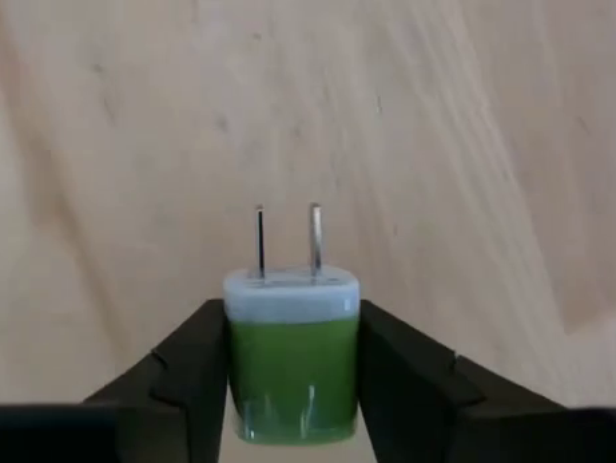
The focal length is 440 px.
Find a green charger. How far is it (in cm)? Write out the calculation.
Pixel: (291, 355)
Edge pixels: (230, 330), (358, 322)
Apparent size = √((358 − 230)² + (330 − 322)²) = 128 px
Actual size ≈ 2.6 cm
Distance from the camera = focal length × actual size ÷ apparent size = 440 × 2.6 ÷ 128 = 8.9 cm
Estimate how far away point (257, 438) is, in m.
0.09
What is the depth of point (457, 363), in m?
0.07
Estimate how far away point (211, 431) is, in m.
0.08
